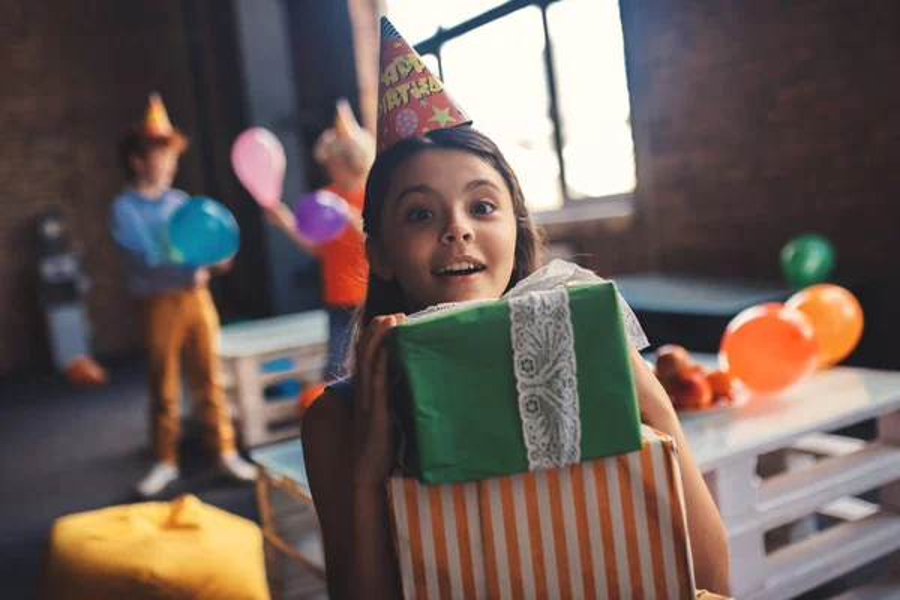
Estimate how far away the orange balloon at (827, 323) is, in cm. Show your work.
Opposite edges: (810, 286), (846, 357)
Physical size ≈ 18.0 cm
Size in the image = sqrt((846 - 810)^2 + (357 - 286)^2) = 80 px
Focal length ≈ 790 px
Depth = focal length * physical size / size in the image = 790 * 18.0 / 80 = 177.8 cm
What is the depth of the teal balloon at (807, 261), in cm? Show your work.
Opposite edges: (807, 233), (807, 286)
Physical size ≈ 18.9 cm
Size in the image = 286 - 233 = 53 px
Depth = focal length * physical size / size in the image = 790 * 18.9 / 53 = 281.7 cm
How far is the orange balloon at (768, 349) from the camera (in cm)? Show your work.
Opposite edges: (719, 349), (817, 349)
Physical size ≈ 19.1 cm
Size in the image = 817 - 719 = 98 px
Depth = focal length * physical size / size in the image = 790 * 19.1 / 98 = 154.0 cm
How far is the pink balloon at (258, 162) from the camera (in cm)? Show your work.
Opposite edges: (262, 127), (262, 207)
Physical size ≈ 29.0 cm
Size in the image = 207 - 127 = 80 px
Depth = focal length * physical size / size in the image = 790 * 29.0 / 80 = 286.4 cm
